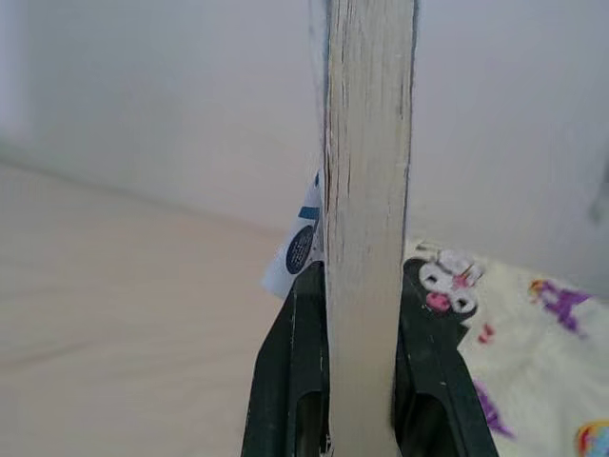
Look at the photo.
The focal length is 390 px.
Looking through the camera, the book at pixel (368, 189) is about 7cm away.
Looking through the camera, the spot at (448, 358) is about 7cm away.
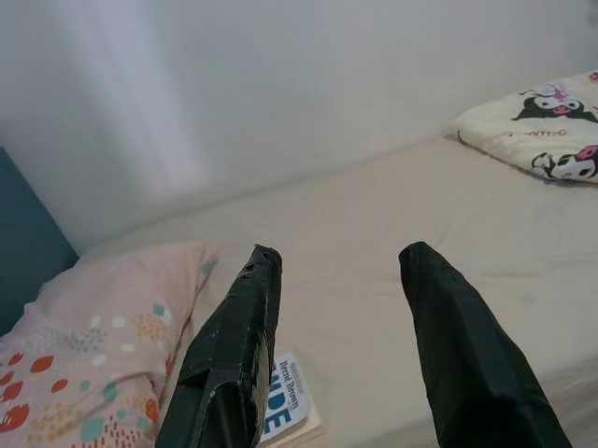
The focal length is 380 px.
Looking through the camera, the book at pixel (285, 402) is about 56cm away.
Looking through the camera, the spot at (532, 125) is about 104cm away.
